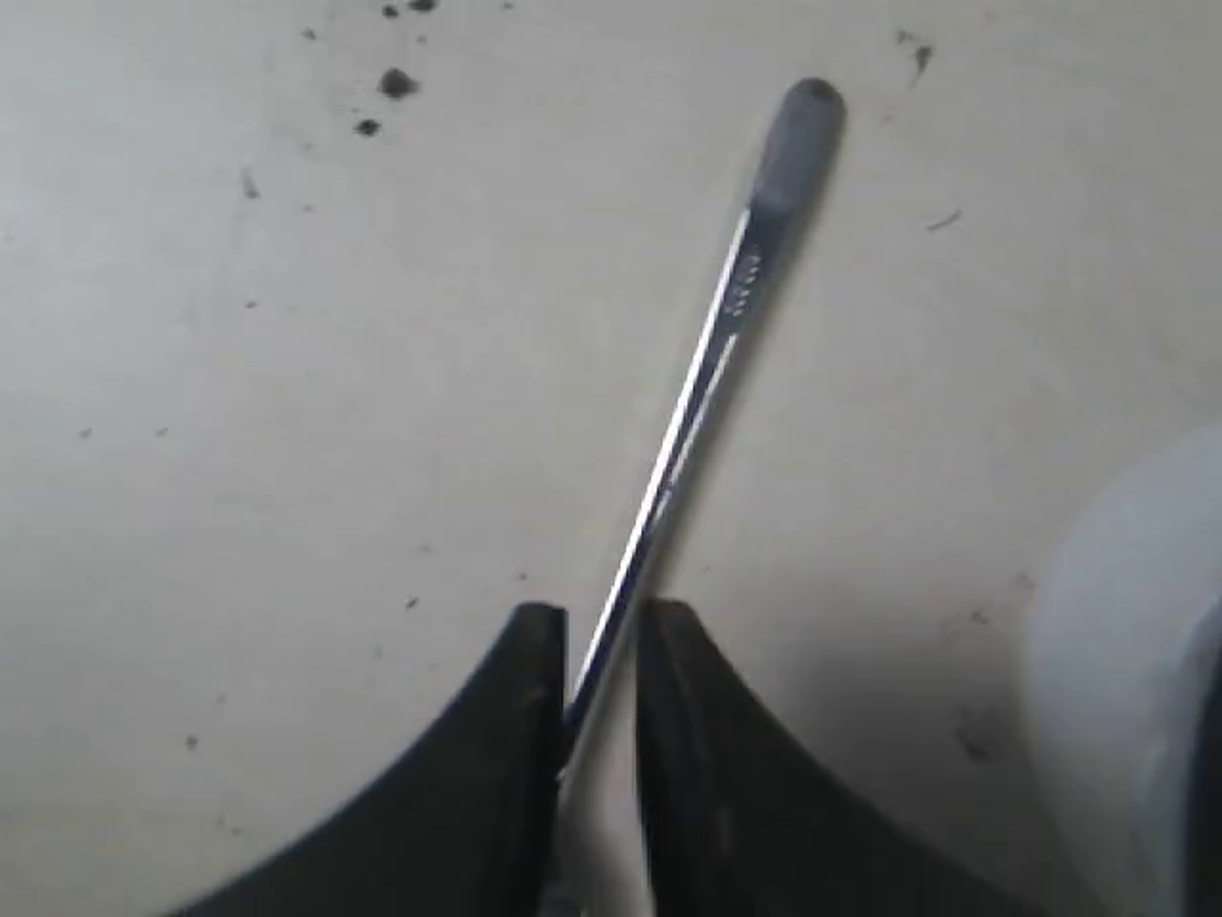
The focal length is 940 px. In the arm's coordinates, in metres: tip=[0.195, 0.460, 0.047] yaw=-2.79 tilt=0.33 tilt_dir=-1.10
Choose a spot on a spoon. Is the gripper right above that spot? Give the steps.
Spoon: pixel (699, 383)
Where the gripper would land: (612, 582)
Error right in the image ≈ 0.016 m
Error up in the image ≈ 0.038 m
Image right, in the arm's axes = (cos(yaw), sin(yaw)) = (cos(-2.79), sin(-2.79)) = (-0.939, -0.344)
Image up, in the arm's axes = (-sin(yaw), cos(yaw)) = (0.344, -0.939)
Move = error right × image right + error up × image up = 0.016 × (-0.939, -0.344) + 0.038 × (0.344, -0.939) = (-0.002, -0.041) m
New position = tip + move = (0.195, 0.460) + (-0.002, -0.041) = (0.193, 0.419) m
Distance to move = √((-0.002)² + (-0.041)²) = 0.041 m
Lined up (within 0.02 m)? 0.041 ≥ 0.02, so no
